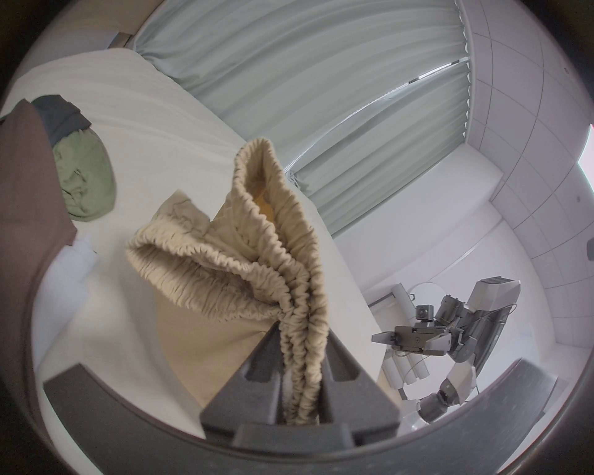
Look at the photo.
In this photo, of the spot at pixel [350, 344] and the spot at pixel [196, 109], the one closer to the camera is the spot at pixel [350, 344].
In this photo, of the spot at pixel [184, 148] and the spot at pixel [411, 155], the one closer to the camera is the spot at pixel [184, 148].
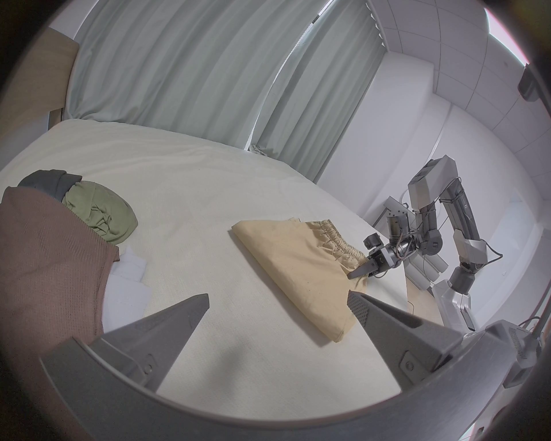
In this photo, of the spot at pixel [348, 172] and the spot at pixel [228, 128], the one closer to the camera is the spot at pixel [228, 128].
In this photo, of the spot at pixel [171, 175] and the spot at pixel [351, 186], the one closer to the camera is the spot at pixel [171, 175].
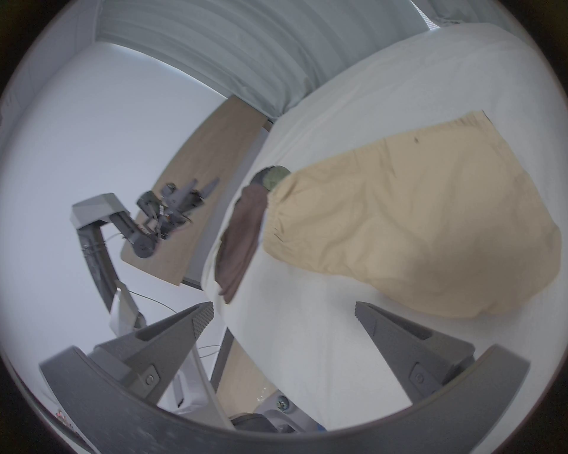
In this photo, of the spot at pixel [237, 97] and the spot at pixel [156, 233], the one closer to the camera is the spot at pixel [156, 233].
In this photo, of the spot at pixel [146, 263] and the spot at pixel [319, 183], the one closer to the camera is the spot at pixel [319, 183].
